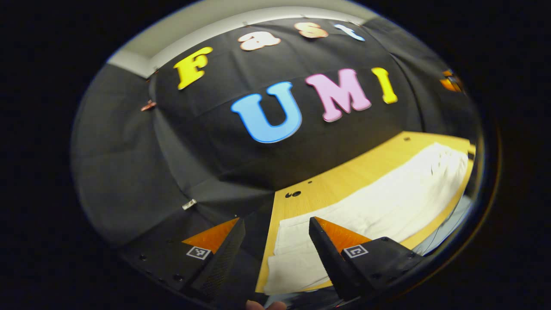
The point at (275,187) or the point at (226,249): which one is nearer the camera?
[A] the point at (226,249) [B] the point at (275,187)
A

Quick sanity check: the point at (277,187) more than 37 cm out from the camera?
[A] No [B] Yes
B

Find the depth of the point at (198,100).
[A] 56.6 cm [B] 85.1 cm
A

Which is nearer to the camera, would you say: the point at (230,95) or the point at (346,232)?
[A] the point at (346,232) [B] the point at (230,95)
A

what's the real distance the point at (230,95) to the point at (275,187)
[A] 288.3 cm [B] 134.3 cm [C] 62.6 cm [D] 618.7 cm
C

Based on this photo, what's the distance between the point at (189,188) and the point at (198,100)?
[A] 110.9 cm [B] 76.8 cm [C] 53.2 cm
C

